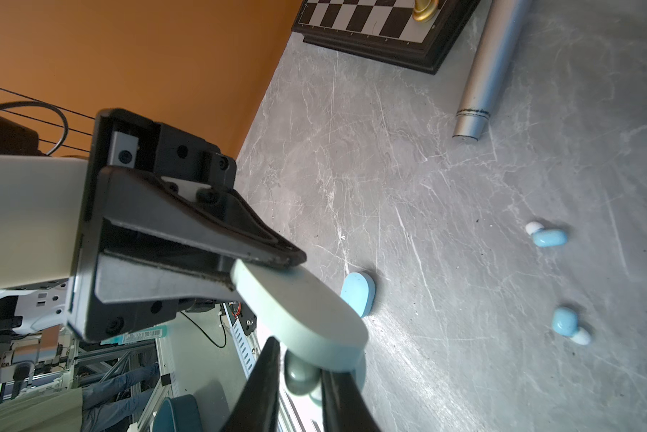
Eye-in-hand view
How much up or down, in gripper terms, separates the jaws' aim from the chessboard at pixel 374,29?
Options: up: 15cm | down: 15cm
up: 15cm
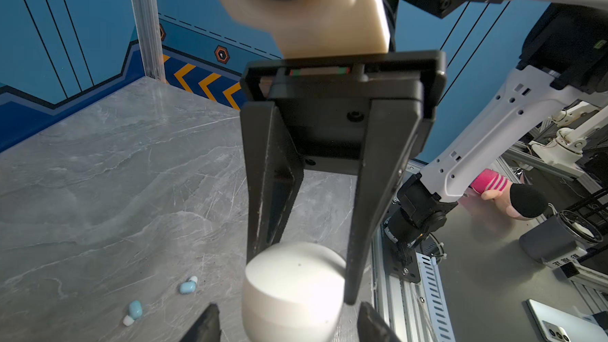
How much up or down, in gripper terms, separates the jaws' aim from the white pebble-shaped plastic case at pixel 294,283?
Up: 2cm.
